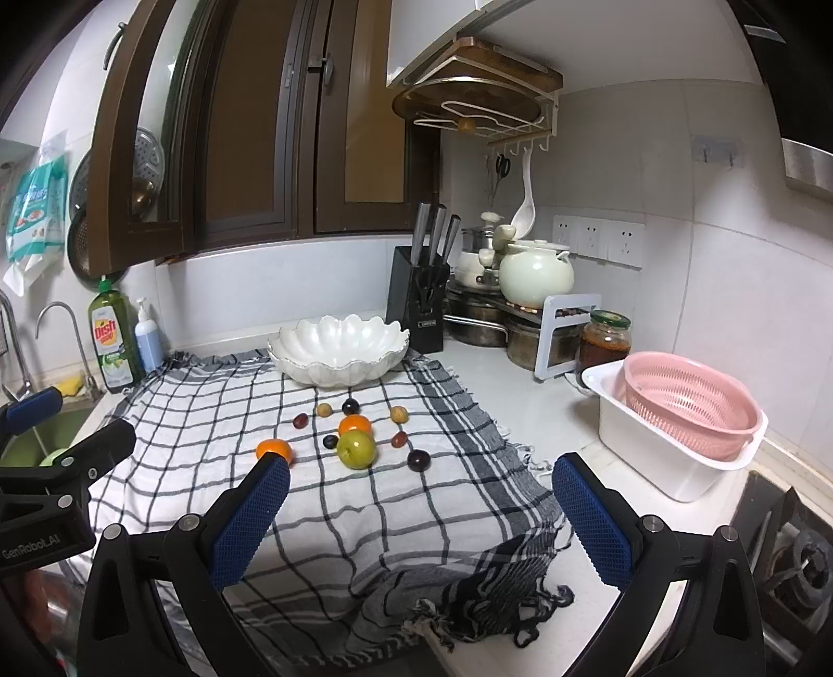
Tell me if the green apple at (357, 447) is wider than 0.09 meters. nope
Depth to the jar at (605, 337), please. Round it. 0.52 meters
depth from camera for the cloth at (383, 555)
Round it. 0.26 meters
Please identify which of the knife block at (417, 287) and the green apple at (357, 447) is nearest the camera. the green apple
